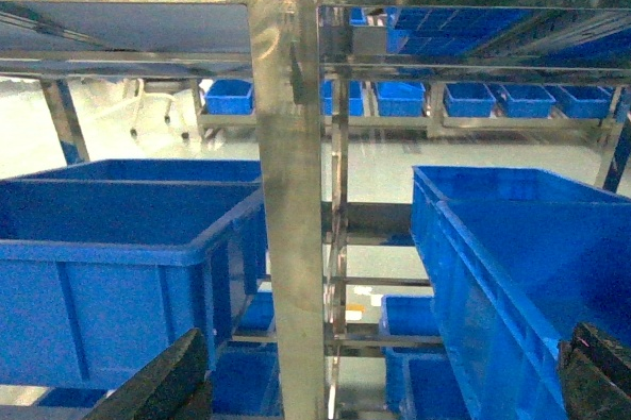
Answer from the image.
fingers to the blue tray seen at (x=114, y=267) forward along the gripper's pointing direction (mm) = 274
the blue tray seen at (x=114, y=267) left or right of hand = left
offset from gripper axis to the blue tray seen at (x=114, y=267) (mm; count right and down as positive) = (-236, 157)
